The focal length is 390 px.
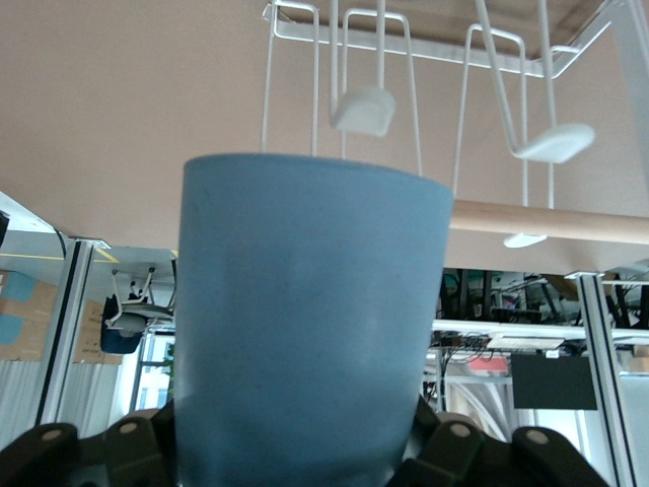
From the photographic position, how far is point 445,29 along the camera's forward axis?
0.947 feet

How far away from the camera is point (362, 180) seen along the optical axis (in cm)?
8.6

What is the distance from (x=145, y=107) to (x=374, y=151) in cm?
24.4

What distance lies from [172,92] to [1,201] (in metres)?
0.468

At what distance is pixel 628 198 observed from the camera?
53.9cm

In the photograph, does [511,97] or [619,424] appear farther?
[619,424]

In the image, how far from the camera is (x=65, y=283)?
2.541 ft

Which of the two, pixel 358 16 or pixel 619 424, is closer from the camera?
pixel 358 16

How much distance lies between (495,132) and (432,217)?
36.1cm

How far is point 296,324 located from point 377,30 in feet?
0.857

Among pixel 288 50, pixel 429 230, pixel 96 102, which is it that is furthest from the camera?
pixel 96 102

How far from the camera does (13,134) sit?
1.437 feet

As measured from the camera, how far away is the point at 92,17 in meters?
0.290

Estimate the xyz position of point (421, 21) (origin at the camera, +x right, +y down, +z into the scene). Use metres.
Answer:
(0.068, -0.164, 0.282)

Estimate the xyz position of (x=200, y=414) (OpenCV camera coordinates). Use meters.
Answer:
(-0.033, 0.043, 0.100)

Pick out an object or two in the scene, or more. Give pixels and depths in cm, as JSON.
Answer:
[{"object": "cup", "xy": [309, 325], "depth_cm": 9.0}]

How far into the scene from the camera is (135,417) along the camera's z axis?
4.48 inches

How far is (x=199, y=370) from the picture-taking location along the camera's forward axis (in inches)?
3.92
